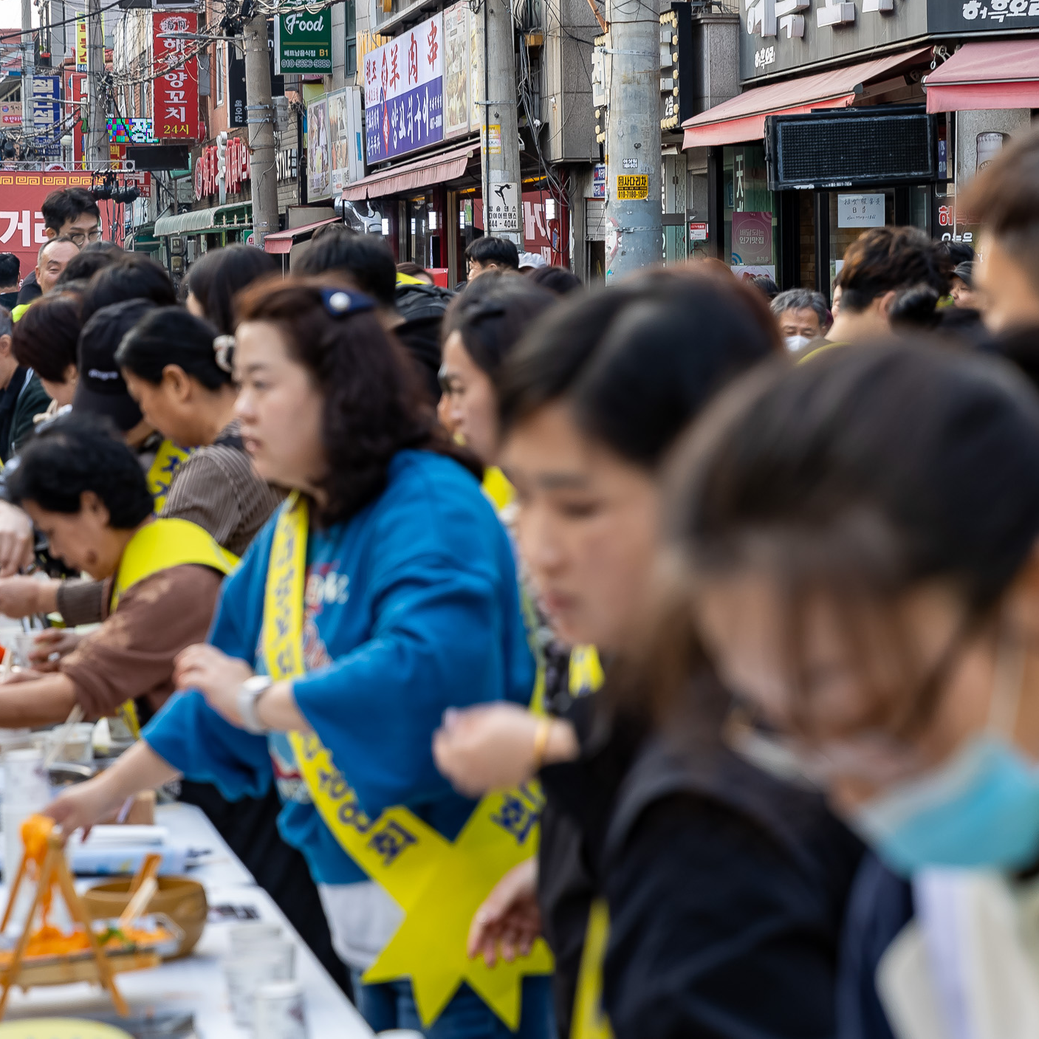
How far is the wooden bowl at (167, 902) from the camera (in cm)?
319.1
